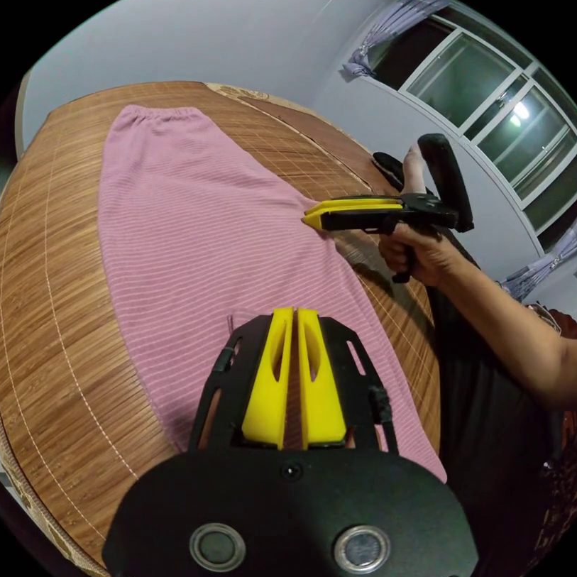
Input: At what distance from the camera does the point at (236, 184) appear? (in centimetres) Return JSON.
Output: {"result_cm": 32}
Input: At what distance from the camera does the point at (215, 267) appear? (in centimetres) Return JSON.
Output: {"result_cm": 22}
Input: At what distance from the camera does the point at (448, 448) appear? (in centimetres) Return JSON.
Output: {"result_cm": 24}
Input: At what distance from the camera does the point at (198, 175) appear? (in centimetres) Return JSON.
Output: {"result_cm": 29}
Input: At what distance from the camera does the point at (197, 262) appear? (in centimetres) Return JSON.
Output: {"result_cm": 22}
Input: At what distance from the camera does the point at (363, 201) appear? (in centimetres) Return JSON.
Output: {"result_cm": 28}
